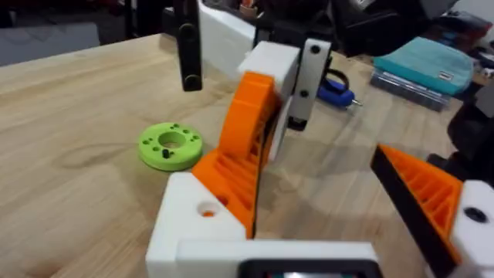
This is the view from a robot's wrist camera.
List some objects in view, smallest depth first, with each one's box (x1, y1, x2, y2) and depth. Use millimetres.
1. green plastic ring: [139, 123, 202, 171]; 409 mm
2. blue screwdriver: [317, 79, 363, 108]; 604 mm

